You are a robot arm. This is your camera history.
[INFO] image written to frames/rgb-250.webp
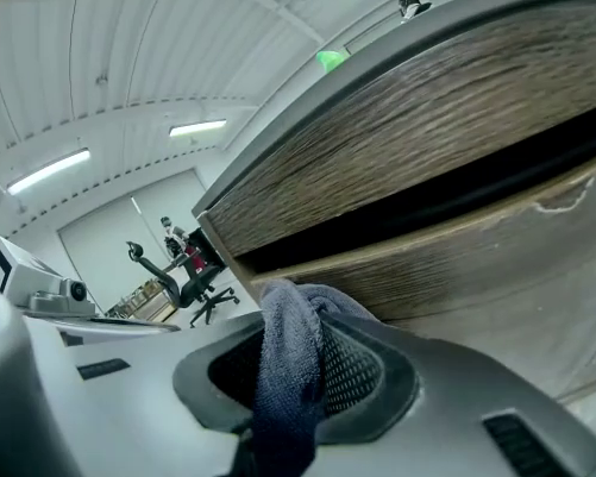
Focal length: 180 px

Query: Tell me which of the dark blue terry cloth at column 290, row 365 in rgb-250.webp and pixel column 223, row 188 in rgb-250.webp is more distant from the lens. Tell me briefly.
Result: Pixel column 223, row 188 in rgb-250.webp lies farther out.
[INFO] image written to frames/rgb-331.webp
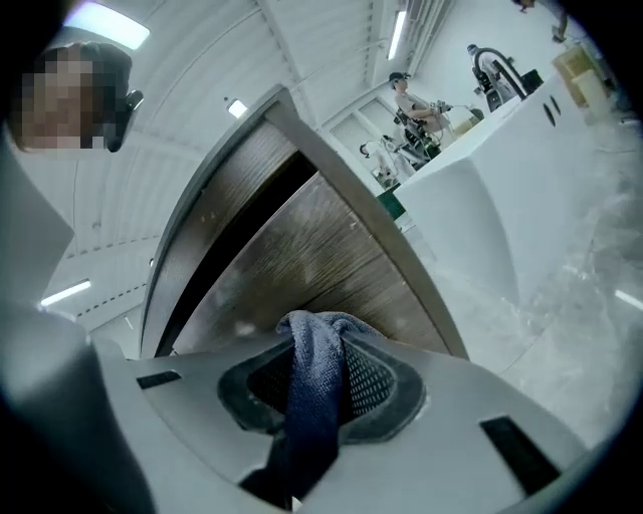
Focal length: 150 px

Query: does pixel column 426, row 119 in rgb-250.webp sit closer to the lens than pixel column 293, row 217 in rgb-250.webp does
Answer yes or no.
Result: Yes
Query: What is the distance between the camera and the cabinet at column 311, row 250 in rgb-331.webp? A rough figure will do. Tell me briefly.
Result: That's 12 centimetres.
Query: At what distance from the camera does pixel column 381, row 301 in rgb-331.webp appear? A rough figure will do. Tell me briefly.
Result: About 12 centimetres from the camera.
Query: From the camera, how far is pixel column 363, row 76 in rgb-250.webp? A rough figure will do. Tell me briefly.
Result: Roughly 6 centimetres.
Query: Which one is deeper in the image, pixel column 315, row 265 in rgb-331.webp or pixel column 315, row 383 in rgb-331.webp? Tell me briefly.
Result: The more distant is pixel column 315, row 265 in rgb-331.webp.
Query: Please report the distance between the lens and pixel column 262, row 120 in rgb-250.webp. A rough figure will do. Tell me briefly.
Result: About 357 centimetres.
